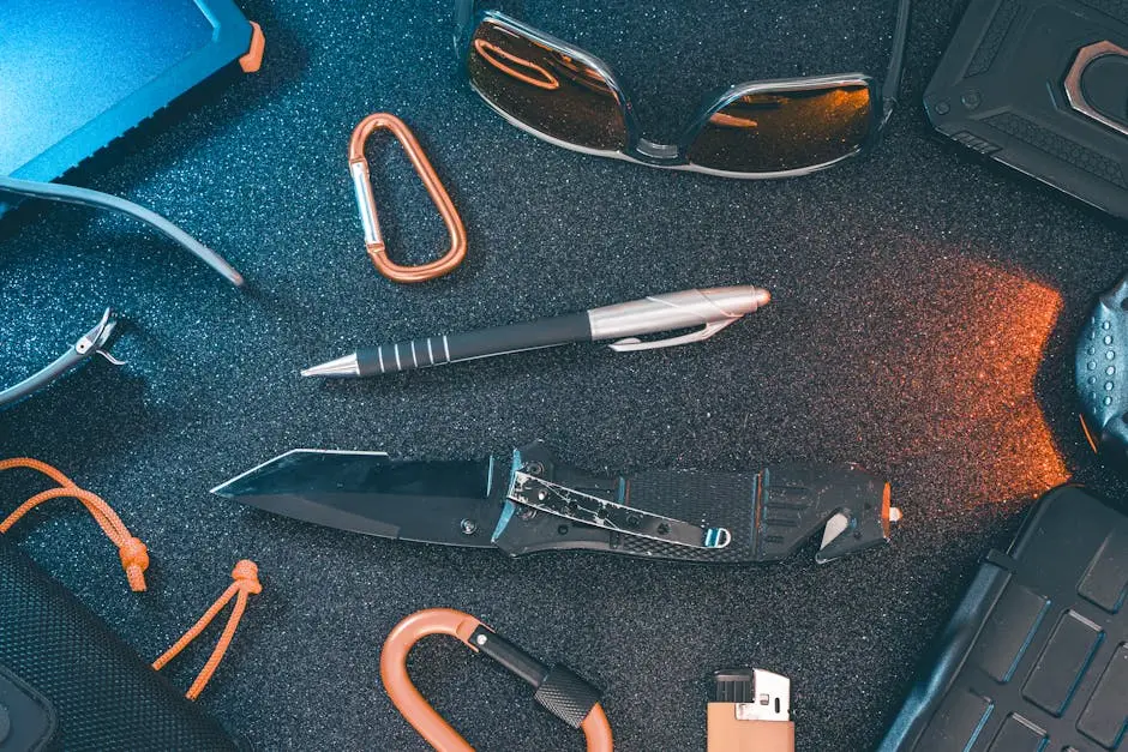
1. What is the depth value of the sunglasses dark lens near 785,131?
(A) 0.215 m
(B) 0.439 m
B
2. Give the 3D distance separating the folding knife near 577,504 and the sunglasses dark lens near 785,131.
(A) 0.241 m
(B) 0.069 m
(C) 0.129 m
(D) 0.452 m
C
3. distance from camera to the folding knife near 577,504?
(A) 0.427 m
(B) 0.229 m
A
4. how about the pen grip near 474,344, is it farther than 0.6 m from the camera
(A) Yes
(B) No
B
5. What's the depth to the silver pen barrel near 677,311?
(A) 0.438 m
(B) 0.774 m
A
6. What's the distance from my viewpoint to pixel 142,429?
(A) 4.055 m
(B) 0.931 m
(C) 1.943 m
(D) 0.446 m
D
7. Camera distance of the knife pocket clip near 611,513?
(A) 0.427 m
(B) 0.253 m
A
8. Is the black and silver pen near 564,331 more distant from the camera than 0.3 m?
(A) Yes
(B) No
A
